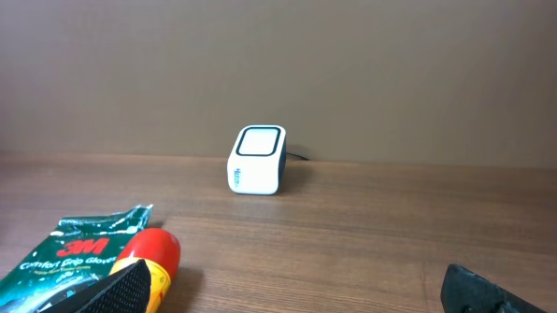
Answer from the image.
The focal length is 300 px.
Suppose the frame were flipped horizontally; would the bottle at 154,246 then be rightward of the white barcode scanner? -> Yes.
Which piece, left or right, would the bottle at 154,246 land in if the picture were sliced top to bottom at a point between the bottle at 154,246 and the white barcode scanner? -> Left.
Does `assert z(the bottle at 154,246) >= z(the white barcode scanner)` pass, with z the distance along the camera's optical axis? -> No.
